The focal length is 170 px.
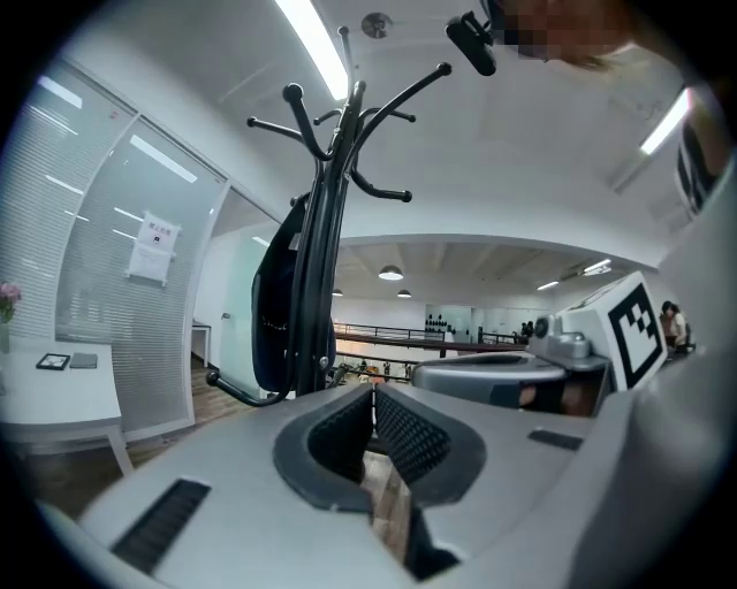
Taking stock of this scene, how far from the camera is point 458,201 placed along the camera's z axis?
71.01 inches

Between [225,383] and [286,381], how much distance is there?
88mm

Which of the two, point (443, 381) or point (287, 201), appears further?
point (287, 201)

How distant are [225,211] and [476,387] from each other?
2.444 meters

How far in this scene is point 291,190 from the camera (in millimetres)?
2141

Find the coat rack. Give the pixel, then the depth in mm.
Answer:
(337, 173), 219 mm

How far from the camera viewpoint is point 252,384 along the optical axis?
186.8 centimetres

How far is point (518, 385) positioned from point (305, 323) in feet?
0.654

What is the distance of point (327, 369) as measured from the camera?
0.620 ft

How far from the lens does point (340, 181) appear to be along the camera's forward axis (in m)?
0.217

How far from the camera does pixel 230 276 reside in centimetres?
206.2

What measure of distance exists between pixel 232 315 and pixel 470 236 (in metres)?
3.261

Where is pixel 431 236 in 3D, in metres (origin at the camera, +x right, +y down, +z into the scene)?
(0.697, -0.712, 1.910)

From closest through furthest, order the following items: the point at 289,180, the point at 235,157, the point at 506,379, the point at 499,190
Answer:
the point at 506,379, the point at 235,157, the point at 499,190, the point at 289,180

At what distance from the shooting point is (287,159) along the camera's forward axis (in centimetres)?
187.8

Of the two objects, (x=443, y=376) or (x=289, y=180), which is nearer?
(x=443, y=376)

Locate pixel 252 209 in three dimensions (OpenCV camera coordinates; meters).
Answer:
(-1.422, -1.047, 1.713)

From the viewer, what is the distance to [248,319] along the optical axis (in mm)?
1985

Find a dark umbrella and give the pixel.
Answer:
(273, 313)
